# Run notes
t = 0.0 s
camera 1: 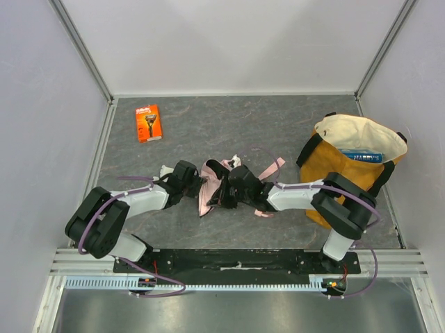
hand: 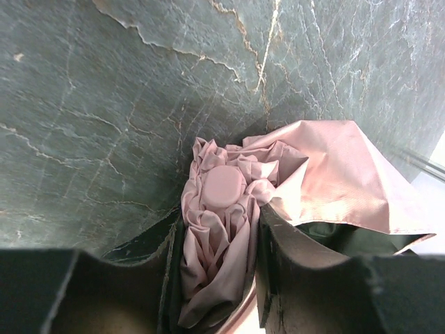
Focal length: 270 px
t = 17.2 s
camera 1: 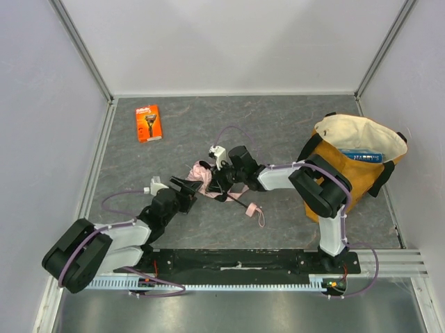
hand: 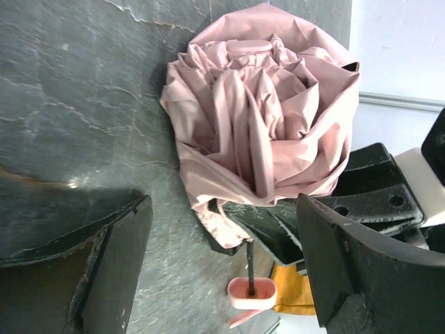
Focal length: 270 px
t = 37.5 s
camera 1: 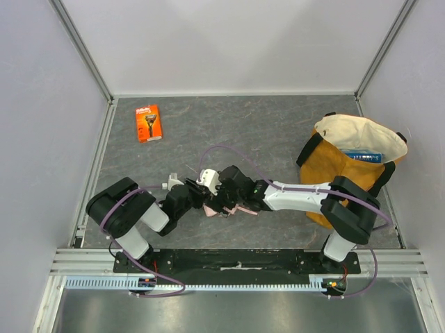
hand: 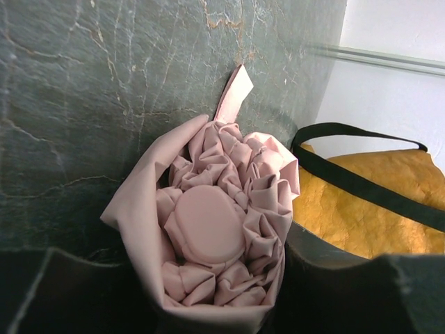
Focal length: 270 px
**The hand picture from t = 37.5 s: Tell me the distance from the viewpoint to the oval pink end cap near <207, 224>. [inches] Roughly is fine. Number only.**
3

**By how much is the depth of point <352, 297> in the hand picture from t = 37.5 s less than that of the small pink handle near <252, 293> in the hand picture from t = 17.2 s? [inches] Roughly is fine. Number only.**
10

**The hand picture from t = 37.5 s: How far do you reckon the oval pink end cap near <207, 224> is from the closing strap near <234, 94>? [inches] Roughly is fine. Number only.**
4

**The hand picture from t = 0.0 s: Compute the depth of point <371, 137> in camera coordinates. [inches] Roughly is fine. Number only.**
12

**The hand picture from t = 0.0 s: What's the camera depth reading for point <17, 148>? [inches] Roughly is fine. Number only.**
3

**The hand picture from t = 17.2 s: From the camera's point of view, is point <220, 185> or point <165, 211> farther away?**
point <165, 211>

